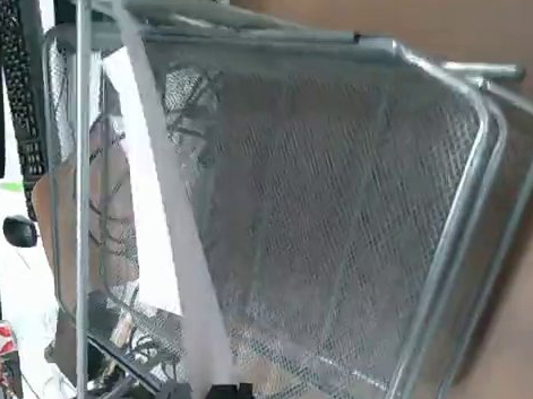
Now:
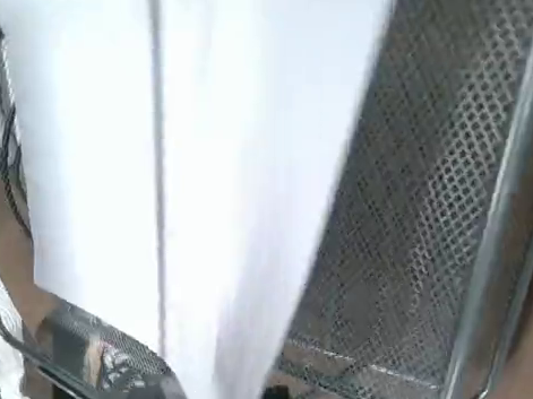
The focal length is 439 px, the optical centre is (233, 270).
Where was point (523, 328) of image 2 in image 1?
[470, 359]
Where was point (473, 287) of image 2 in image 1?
[407, 326]
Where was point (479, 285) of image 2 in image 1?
[410, 325]
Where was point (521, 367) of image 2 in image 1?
[465, 390]
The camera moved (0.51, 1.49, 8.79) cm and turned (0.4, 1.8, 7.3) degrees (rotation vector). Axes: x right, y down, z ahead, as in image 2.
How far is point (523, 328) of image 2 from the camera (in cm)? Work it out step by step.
Same point in image 1: (470, 359)
Lens distortion: small
Corrected for the turn = (470, 359) rotated by (-0.4, -1.8, -7.3) degrees = (462, 331)
Parallax in x = 462 - 523 = -61 px
Pixels from centre = 462 - 233 = 229 px
Depth = (focal length · move right - pixels from centre · move ahead) / parallax = (439 · 0.51 - 229 · 8.79) / (-61) = (223.89 - 2012.91) / (-61) = -1789.02 / (-61) = 29.3 cm
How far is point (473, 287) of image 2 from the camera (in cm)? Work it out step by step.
Same point in image 1: (407, 326)
Lens distortion: small
Corrected for the turn = (407, 326) rotated by (-0.4, -1.8, -7.3) degrees = (397, 307)
Parallax in x = 397 - 473 = -76 px
Pixels from centre = 397 - 233 = 164 px
Depth = (focal length · move right - pixels from centre · move ahead) / parallax = (439 · 0.51 - 164 · 8.79) / (-76) = (223.89 - 1441.56) / (-76) = -1217.67 / (-76) = 16.0 cm
